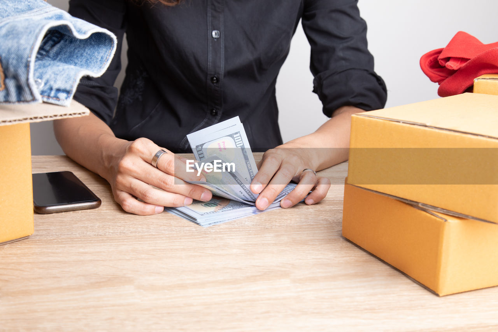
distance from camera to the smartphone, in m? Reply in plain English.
0.670 m or so.
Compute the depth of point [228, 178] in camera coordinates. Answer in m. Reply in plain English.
It's about 0.633 m away.
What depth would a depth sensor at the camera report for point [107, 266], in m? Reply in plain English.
Its depth is about 0.534 m.
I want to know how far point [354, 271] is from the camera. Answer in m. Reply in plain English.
I'd say 0.536 m.
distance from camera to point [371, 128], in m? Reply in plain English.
The depth is 0.531 m.
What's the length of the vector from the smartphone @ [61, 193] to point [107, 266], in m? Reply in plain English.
Straight line: 0.171 m.
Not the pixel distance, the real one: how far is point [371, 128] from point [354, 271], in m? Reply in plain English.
My estimate is 0.129 m.
